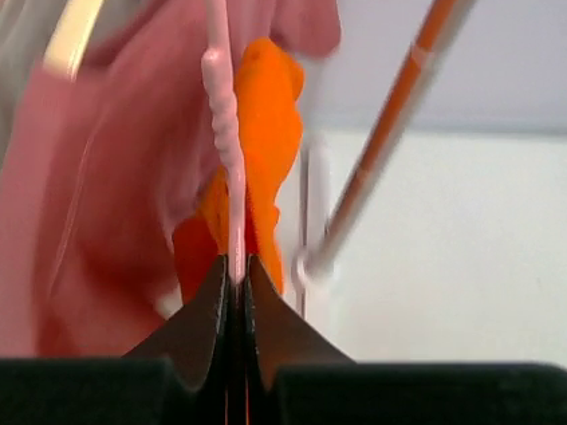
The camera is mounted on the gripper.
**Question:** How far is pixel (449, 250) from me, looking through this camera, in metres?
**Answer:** 0.70

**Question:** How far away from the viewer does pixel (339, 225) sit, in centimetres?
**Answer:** 51

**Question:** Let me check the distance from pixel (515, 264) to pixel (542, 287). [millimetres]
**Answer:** 41

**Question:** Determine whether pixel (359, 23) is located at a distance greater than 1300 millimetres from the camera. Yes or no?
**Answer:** No.

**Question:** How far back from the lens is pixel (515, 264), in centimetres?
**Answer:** 70

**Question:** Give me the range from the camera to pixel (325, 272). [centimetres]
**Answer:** 61

